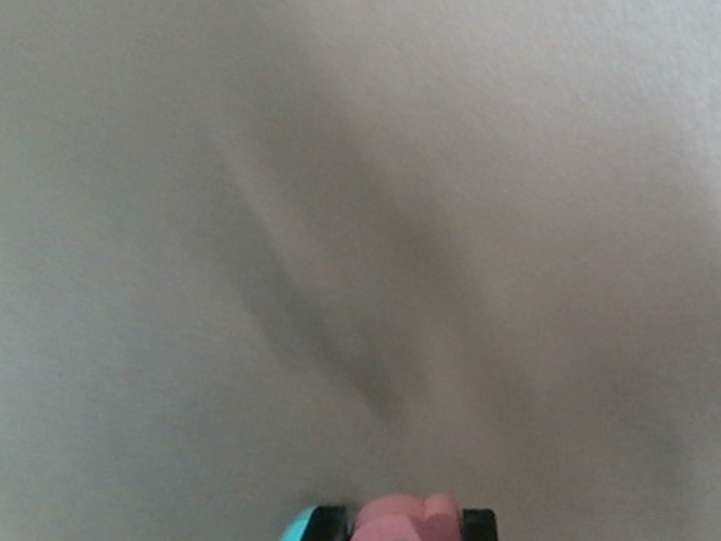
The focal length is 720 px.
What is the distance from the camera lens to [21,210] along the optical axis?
23.0 cm

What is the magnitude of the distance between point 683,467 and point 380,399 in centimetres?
8.3

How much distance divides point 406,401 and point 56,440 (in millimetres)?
123

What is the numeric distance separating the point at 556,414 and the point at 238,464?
0.326 feet

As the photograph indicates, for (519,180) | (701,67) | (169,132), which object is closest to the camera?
(701,67)

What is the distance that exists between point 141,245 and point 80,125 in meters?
0.038

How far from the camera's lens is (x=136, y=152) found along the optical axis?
0.212m

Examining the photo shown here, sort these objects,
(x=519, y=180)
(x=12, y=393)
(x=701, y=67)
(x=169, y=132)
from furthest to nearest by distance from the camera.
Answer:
(x=12, y=393), (x=169, y=132), (x=519, y=180), (x=701, y=67)

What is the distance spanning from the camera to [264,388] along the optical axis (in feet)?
0.704

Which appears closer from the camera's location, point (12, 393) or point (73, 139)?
point (73, 139)

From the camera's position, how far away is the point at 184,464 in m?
0.231

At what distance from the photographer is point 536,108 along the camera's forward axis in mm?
171

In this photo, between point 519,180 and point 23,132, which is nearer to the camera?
point 519,180

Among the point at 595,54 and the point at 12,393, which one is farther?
the point at 12,393

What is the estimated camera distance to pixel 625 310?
17.4 cm

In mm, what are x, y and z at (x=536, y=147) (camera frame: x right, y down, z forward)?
(43, -30, 173)

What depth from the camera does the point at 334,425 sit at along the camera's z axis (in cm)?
21.0

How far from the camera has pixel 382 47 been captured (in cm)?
18.1

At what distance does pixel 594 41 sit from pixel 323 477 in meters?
0.142

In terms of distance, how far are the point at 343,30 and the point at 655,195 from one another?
0.087 meters

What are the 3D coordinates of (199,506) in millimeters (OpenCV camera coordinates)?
(-50, 75, 233)

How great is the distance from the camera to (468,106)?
6.95 inches

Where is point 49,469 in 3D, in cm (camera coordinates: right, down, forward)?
(-10.3, 6.6, 25.1)
